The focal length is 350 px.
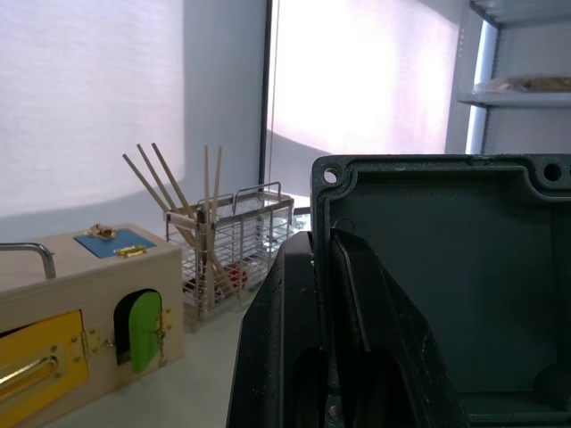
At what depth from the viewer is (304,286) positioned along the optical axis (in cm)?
6.9

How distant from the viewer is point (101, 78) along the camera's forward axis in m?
0.681

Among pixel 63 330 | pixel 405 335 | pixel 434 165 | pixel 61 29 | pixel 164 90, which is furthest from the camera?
pixel 164 90

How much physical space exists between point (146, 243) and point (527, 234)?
1.152ft

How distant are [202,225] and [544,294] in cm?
36.7

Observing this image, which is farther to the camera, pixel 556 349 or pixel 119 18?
pixel 119 18

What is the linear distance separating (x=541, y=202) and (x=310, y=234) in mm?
66

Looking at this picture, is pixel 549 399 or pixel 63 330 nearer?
pixel 549 399

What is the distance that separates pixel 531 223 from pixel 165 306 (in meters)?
0.342

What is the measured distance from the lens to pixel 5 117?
1.901 ft

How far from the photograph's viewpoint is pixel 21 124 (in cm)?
59.7

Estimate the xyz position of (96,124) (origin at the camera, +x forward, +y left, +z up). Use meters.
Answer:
(0.693, 0.377, 0.176)

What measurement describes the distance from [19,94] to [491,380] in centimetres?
74.7

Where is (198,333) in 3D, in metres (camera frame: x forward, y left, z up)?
(0.440, 0.110, -0.151)

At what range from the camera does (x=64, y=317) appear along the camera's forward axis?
0.289 meters

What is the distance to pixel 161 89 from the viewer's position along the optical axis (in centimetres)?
78.5

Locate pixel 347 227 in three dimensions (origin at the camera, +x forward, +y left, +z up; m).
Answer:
(0.105, -0.018, -0.004)

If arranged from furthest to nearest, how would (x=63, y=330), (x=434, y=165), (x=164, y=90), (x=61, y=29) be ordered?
(x=164, y=90), (x=61, y=29), (x=63, y=330), (x=434, y=165)

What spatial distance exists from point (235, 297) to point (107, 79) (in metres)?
0.514

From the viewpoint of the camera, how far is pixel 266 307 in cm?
6.9

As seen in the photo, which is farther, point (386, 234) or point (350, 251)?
point (386, 234)

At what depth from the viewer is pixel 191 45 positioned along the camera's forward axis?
0.814m

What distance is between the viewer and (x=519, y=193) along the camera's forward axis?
10.1cm
